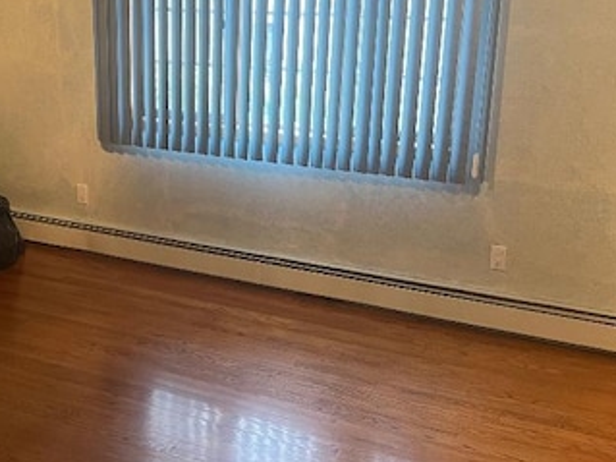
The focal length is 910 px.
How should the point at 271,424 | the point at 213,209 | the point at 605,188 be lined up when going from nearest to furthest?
the point at 271,424 → the point at 605,188 → the point at 213,209

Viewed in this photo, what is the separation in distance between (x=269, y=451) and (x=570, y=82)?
74.4 inches

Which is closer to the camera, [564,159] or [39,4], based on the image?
[564,159]

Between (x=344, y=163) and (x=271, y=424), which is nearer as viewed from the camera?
(x=271, y=424)

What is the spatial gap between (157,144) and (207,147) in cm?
29

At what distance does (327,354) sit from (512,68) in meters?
1.38

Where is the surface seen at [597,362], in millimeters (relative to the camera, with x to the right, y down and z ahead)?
(1158, 531, 3845)

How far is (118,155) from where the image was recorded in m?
4.65

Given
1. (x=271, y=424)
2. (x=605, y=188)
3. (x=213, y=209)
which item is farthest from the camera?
(x=213, y=209)

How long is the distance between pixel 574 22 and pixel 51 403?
2466mm

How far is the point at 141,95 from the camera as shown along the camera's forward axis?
4.46 metres

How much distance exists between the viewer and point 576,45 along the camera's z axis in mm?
3686

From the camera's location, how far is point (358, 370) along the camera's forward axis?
365 centimetres

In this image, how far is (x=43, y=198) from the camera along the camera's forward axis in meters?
4.92

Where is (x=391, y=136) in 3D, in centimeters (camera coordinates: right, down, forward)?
(35, -41, 398)

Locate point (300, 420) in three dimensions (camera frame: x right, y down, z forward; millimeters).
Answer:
(-31, 670, 3235)

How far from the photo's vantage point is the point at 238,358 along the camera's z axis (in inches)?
146

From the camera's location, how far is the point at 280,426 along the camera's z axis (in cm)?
319

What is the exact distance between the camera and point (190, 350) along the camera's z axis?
147 inches

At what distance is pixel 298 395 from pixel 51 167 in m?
2.19

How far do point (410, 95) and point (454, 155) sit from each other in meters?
0.31

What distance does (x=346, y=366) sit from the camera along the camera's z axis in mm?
3681

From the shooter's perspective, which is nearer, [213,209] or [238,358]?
[238,358]
